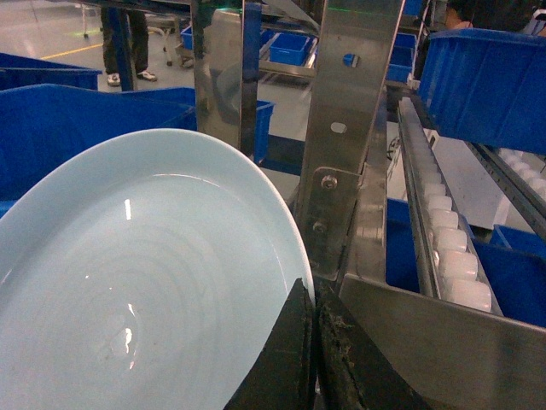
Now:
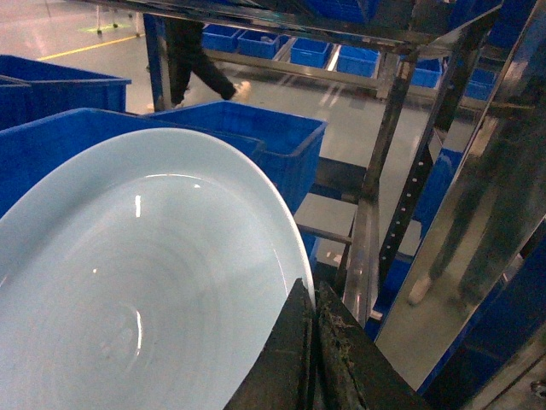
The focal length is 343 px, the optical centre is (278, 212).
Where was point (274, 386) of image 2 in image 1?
on the gripper
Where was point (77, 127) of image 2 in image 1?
[41, 100]
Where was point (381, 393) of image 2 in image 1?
on the gripper
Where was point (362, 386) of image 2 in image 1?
on the gripper
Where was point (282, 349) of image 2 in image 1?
on the gripper
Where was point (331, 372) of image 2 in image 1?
on the gripper
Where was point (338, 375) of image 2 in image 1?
on the gripper
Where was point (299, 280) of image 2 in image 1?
on the gripper
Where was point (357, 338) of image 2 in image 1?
on the gripper
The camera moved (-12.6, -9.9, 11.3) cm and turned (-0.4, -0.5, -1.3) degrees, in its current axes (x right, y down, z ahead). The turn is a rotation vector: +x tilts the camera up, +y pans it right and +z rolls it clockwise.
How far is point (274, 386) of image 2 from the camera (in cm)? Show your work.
Match in image 1: it moves with the camera, so can't triangulate
Estimated depth ~ 6.3 cm
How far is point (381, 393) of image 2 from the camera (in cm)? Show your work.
Match in image 1: it moves with the camera, so can't triangulate
Estimated depth ~ 6.2 cm
